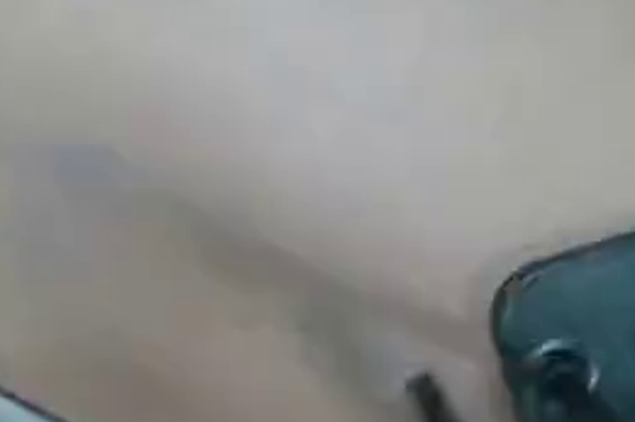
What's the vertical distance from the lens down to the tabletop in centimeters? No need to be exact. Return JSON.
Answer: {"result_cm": 52}
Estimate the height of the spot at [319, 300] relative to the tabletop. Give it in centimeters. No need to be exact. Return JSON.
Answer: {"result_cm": 0}
